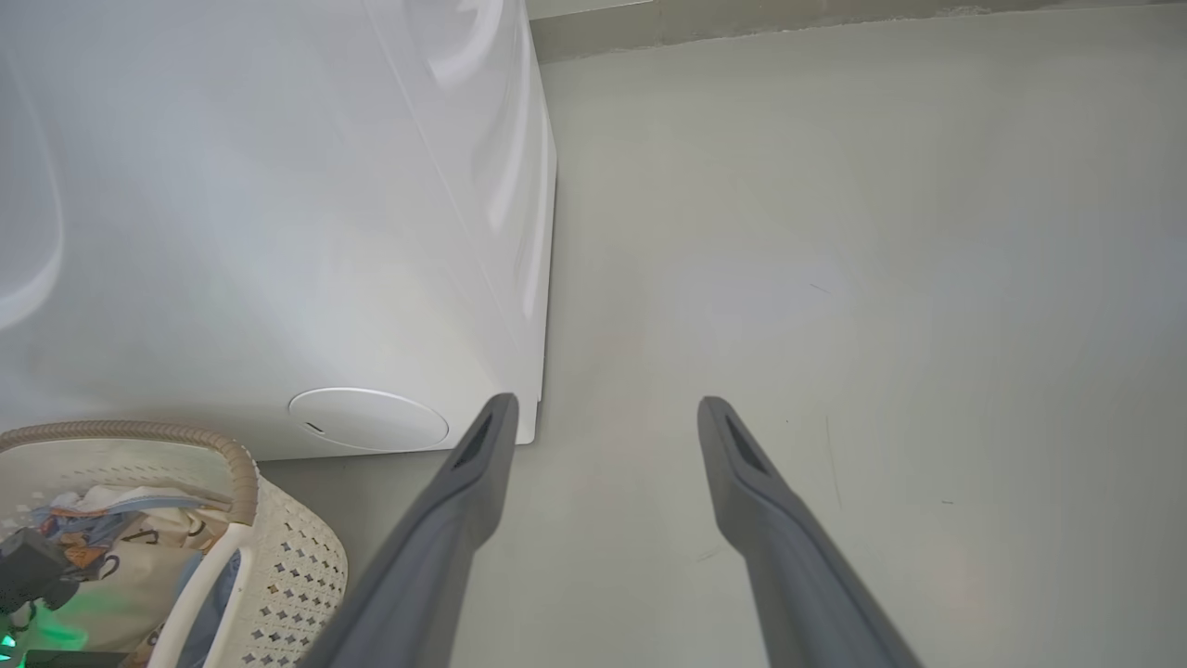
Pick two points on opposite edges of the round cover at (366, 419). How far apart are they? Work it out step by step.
Actual span ≈ 10.3 cm
Edge pixels: (286, 406), (447, 433)
Apparent span = √((447 - 286)² + (433 - 406)²) = 163 px
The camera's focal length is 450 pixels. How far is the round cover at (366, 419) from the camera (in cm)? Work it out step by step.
Distance = focal length × actual span / apparent span = 450 × 10.3 / 163 = 28.4 cm
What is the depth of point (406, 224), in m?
0.17
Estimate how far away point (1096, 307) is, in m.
0.35
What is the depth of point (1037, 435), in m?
0.30
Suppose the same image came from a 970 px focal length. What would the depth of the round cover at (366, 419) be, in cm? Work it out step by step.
Distance = focal length × actual span / apparent span = 970 × 10.3 / 163 = 61.3 cm
